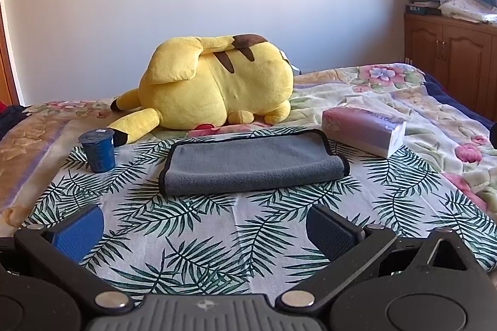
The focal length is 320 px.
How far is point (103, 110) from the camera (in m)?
0.959
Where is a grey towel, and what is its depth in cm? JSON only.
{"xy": [254, 168], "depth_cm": 51.2}
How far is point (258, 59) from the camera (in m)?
0.751
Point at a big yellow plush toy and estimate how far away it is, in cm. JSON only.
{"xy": [195, 82], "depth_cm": 73.3}
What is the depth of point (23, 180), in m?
0.559
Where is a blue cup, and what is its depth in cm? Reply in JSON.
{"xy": [97, 141], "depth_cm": 54.2}
